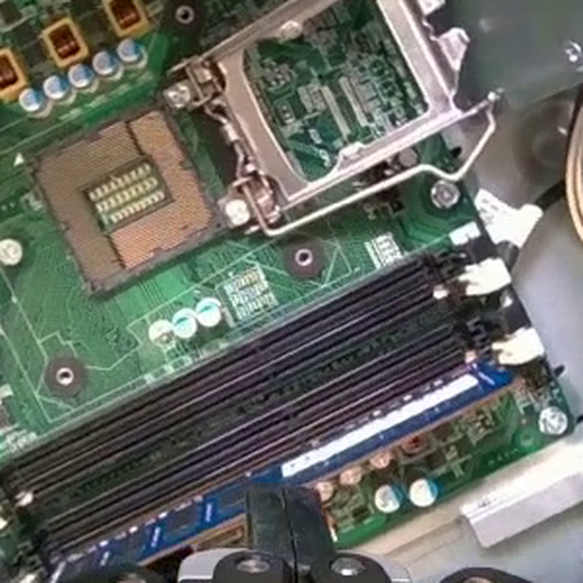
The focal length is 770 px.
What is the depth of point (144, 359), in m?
0.22
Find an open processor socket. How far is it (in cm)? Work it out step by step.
Location: (122, 198)
Opposite edges: (95, 132), (158, 263)
Span in the image = √((158 - 95)² + (263 - 132)²) = 145 px
Actual span ≈ 4.0 cm
Depth = focal length × actual span / span in the image = 770 × 4.0 / 145 = 21.2 cm
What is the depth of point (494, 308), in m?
0.21
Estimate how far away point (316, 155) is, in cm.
21.5
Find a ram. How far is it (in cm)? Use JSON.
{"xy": [403, 423], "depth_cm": 18.6}
